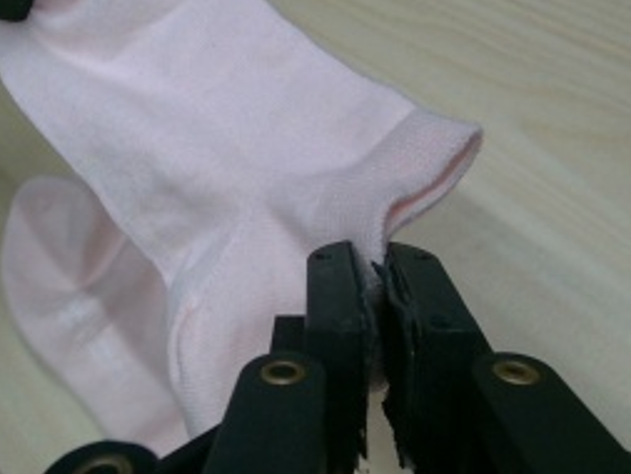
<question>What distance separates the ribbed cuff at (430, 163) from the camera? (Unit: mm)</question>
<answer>109 mm.</answer>
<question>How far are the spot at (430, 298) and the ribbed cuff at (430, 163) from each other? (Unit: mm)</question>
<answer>38 mm.</answer>
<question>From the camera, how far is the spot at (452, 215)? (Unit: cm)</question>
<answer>21 cm.</answer>
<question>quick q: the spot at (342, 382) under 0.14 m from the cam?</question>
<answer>Yes.</answer>
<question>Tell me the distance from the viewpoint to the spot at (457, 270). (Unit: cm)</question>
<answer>20 cm.</answer>
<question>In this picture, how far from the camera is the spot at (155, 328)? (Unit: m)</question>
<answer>0.21 m.</answer>
